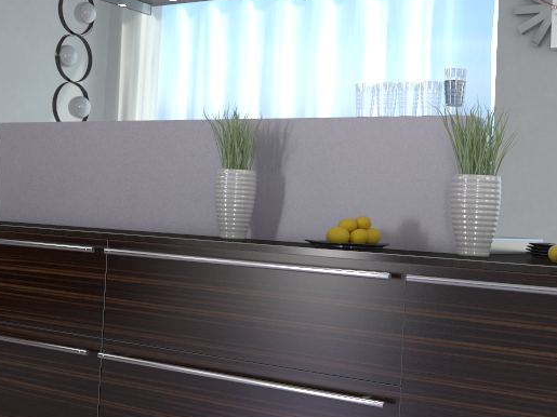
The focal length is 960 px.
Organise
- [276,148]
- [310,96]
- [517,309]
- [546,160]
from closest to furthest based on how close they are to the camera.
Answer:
1. [517,309]
2. [276,148]
3. [546,160]
4. [310,96]

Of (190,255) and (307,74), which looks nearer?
(190,255)

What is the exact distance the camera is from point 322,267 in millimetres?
2810

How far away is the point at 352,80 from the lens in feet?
21.9

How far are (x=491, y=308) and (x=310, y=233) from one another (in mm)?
951

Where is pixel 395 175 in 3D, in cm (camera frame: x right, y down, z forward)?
(39, -11, 326)

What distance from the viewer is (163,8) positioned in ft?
24.6

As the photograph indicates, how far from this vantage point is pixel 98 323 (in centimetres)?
330

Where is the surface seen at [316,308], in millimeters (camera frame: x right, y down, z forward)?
(109, 294, 2866)

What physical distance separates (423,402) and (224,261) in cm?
73

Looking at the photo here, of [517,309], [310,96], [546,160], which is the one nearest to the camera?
[517,309]

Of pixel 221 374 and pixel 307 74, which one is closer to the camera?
pixel 221 374

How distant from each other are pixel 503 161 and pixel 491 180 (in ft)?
10.4

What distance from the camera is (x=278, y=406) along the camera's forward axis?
2.92 m

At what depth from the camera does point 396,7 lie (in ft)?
21.3

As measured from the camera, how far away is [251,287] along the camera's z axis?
2.98 metres

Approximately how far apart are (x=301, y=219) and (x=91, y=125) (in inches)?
42.8

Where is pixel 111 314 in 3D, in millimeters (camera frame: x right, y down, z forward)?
(-571, 365, 3269)

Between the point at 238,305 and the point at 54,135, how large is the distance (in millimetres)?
1500

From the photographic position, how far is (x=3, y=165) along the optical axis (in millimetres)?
4241

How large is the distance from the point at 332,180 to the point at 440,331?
87cm

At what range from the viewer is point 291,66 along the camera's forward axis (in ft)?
22.6

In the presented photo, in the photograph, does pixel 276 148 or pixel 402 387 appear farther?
pixel 276 148
